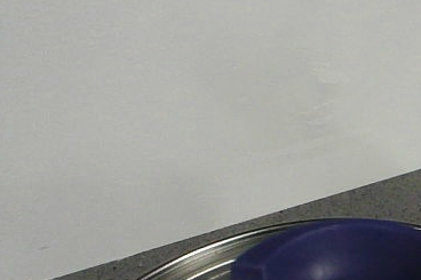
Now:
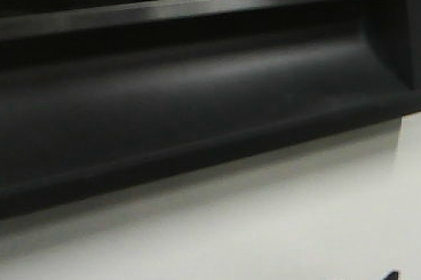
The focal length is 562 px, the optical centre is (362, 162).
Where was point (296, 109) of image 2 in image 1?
out of view
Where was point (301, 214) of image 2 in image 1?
out of view
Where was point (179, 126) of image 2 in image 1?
out of view
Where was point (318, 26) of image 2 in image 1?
out of view
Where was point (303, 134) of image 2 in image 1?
out of view
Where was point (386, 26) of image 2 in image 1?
out of view
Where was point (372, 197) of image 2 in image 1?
out of view
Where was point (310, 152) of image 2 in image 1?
out of view
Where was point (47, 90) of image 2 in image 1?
out of view
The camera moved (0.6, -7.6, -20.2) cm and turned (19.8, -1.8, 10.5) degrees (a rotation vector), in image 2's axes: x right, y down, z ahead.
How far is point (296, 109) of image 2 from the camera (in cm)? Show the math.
Same point in image 1: out of view, so can't triangulate
Depth ≈ 48.3 cm
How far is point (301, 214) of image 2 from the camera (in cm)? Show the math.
Same point in image 1: out of view, so can't triangulate
Depth ≈ 55.4 cm
